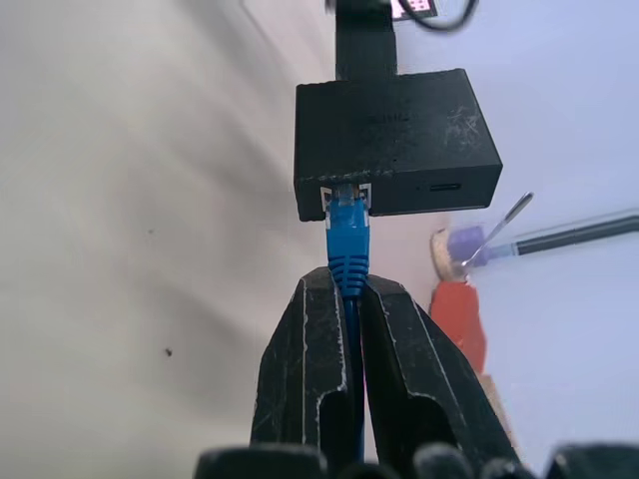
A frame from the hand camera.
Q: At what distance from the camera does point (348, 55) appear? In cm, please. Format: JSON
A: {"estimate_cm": 15}
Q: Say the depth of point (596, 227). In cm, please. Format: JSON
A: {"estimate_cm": 72}
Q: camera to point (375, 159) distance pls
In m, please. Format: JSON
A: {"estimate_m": 0.11}
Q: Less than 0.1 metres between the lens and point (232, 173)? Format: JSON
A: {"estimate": false}
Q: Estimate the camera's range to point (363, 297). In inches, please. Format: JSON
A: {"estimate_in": 4}
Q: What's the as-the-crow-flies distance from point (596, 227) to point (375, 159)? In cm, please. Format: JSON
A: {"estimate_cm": 79}
